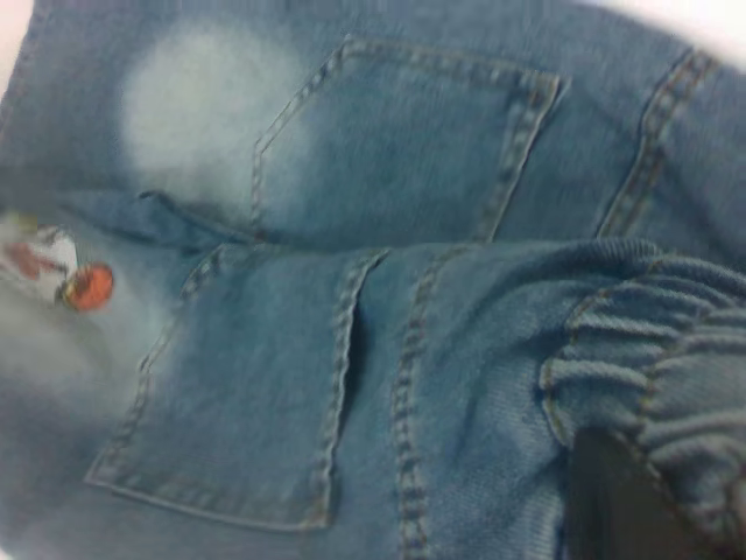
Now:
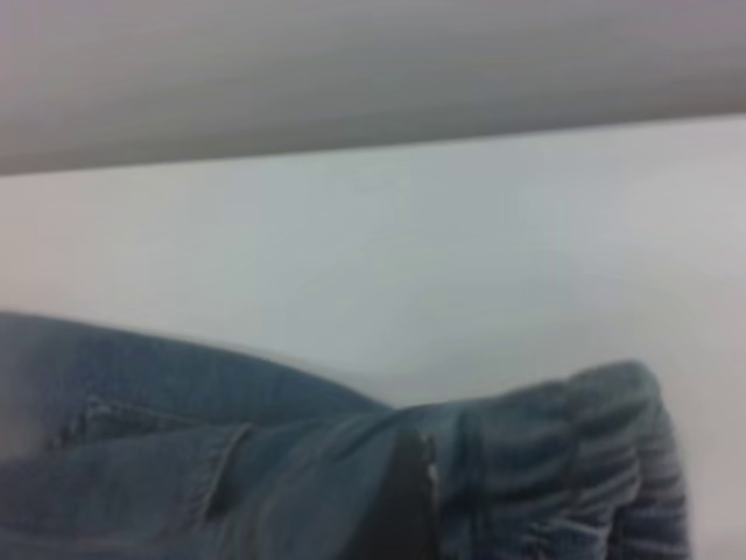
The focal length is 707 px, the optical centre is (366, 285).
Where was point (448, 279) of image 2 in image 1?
out of view
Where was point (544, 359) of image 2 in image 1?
out of view
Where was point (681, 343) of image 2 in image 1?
out of view
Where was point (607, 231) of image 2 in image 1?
out of view
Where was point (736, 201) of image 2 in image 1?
out of view
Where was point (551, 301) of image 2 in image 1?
out of view
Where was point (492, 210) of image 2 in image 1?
out of view
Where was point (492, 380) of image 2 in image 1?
out of view
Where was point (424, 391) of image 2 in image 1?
out of view
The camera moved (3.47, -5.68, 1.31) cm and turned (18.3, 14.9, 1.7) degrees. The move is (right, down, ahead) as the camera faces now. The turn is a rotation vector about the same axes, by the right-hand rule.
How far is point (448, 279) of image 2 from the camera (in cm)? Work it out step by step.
In image 1: out of view, so can't triangulate
Depth ≈ 26.6 cm
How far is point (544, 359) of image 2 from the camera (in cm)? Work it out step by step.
In image 1: out of view, so can't triangulate
Depth ≈ 23.7 cm
